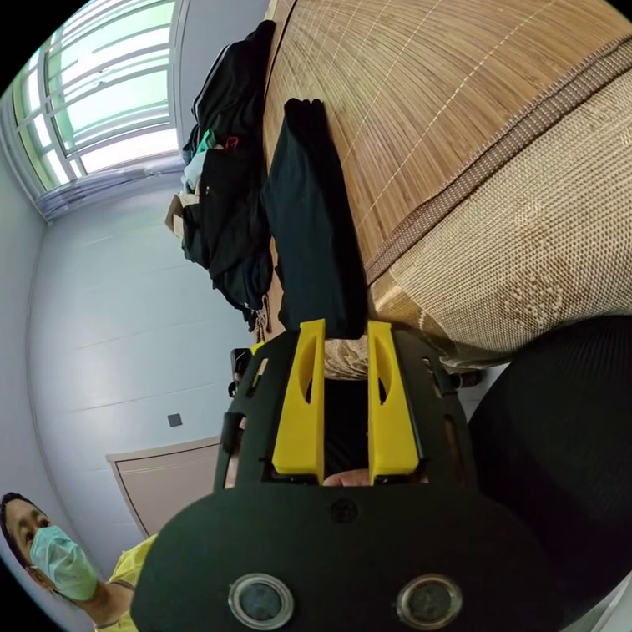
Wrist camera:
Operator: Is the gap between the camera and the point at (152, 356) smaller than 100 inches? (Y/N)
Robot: Y.
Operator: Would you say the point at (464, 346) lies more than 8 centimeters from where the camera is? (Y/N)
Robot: Y.
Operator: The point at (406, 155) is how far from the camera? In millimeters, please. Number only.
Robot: 124
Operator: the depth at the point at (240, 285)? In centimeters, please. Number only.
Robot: 91.9
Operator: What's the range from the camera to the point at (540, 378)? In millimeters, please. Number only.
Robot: 74
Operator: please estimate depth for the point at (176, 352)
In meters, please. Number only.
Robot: 1.961
